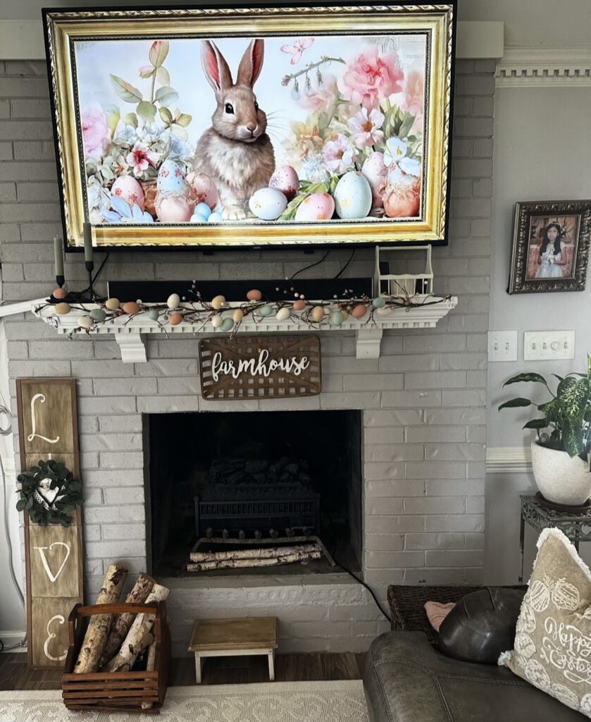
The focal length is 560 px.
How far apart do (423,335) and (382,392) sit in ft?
0.83

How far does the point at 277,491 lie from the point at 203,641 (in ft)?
2.05

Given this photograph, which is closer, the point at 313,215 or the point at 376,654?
the point at 376,654

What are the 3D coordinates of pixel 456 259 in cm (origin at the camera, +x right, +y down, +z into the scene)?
(57, -36, 198)

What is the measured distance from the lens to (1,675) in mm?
2033

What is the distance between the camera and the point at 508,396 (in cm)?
216

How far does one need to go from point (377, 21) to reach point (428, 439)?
1.40 m

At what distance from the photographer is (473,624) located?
60.1 inches

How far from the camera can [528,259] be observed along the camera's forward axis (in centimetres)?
206

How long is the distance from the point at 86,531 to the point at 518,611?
1489 mm

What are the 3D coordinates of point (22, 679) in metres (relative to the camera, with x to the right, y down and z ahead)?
(-0.99, 1.15, 2.02)

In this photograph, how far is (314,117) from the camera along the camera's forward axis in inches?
70.7

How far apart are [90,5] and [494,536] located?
7.91ft

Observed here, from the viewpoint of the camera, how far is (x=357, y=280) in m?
1.86

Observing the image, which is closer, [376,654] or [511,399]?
[376,654]

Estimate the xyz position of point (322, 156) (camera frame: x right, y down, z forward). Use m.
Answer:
(0.09, -0.67, 1.82)

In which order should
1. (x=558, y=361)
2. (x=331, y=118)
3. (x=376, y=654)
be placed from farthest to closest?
(x=558, y=361), (x=331, y=118), (x=376, y=654)

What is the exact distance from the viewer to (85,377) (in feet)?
6.59

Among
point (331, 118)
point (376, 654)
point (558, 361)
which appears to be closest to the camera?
point (376, 654)

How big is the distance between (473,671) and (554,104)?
6.17 ft

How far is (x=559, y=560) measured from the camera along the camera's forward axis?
1442 mm

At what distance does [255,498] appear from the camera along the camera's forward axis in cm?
232
